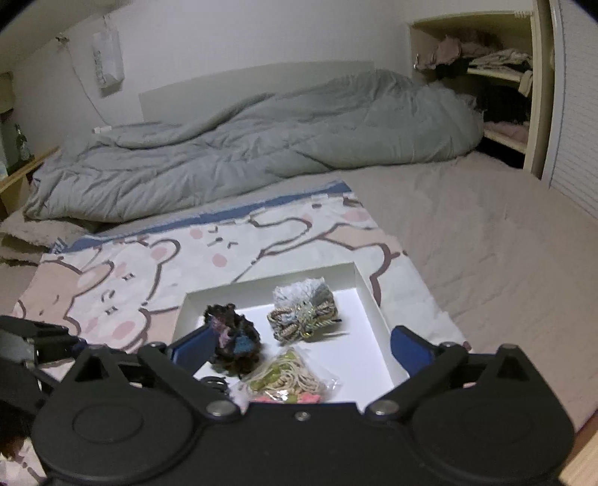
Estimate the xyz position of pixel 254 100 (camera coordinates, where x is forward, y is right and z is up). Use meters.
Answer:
(1.032, -0.215, 0.681)

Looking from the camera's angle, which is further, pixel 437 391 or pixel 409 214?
pixel 409 214

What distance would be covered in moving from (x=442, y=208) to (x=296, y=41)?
1.04 metres

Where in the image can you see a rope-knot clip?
[305,322]

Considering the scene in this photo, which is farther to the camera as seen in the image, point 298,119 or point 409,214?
point 298,119

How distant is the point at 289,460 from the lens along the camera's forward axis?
4.1cm

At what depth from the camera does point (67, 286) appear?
20.29 inches

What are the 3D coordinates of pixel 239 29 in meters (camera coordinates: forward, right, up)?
(0.916, -0.298, 1.048)

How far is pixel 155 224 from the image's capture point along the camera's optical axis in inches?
28.12

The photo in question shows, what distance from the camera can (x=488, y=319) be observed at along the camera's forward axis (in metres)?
0.36

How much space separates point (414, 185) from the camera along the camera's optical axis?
2.411 ft

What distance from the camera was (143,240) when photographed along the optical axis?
0.62m

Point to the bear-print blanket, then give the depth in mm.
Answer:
(150, 262), 554 mm

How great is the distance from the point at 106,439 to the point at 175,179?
88.1 cm

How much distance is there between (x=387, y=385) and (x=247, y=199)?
0.64 m

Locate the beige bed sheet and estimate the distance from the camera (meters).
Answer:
(486, 239), 0.508 meters

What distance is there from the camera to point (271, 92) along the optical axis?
1.05 metres

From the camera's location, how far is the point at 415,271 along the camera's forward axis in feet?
1.38

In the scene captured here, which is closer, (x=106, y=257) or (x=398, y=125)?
(x=106, y=257)

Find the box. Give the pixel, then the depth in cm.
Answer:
(370, 295), 35.1 cm

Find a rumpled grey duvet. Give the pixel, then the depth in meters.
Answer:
(262,142), 0.829 meters

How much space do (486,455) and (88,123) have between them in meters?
1.64
